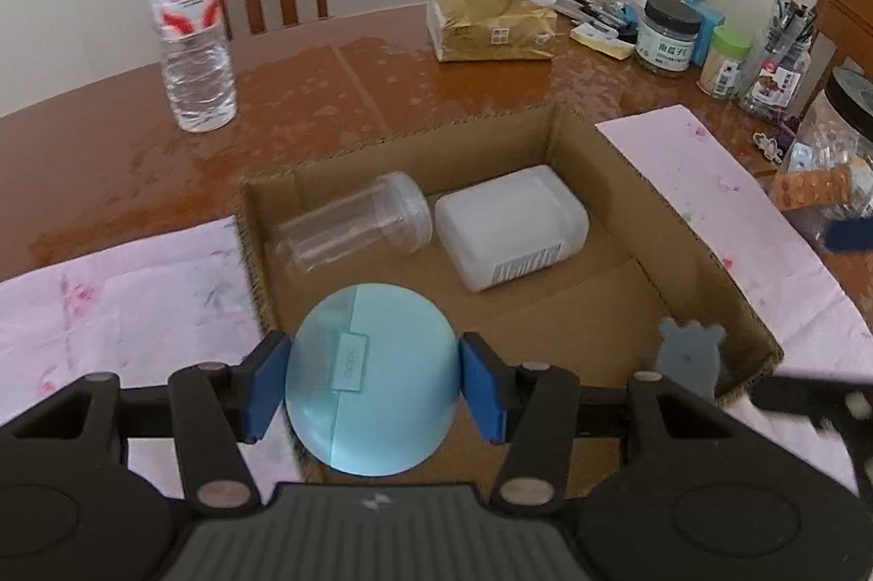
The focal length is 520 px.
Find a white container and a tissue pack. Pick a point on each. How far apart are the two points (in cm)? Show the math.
White container: pixel (513, 225), depth ≈ 31.1 cm
Tissue pack: pixel (467, 26), depth ≈ 50.5 cm
Difference across the image ≈ 20.6 cm
Depth difference = 50.5 - 31.1 = 19.4 cm
Total distance = sqrt(difference across the image^2 + depth difference^2) = sqrt(20.6^2 + 19.4^2) = 28.3 cm
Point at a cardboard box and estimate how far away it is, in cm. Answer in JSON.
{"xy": [590, 312], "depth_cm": 30.8}
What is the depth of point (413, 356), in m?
0.13
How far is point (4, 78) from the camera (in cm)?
103.2
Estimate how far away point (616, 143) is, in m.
0.44
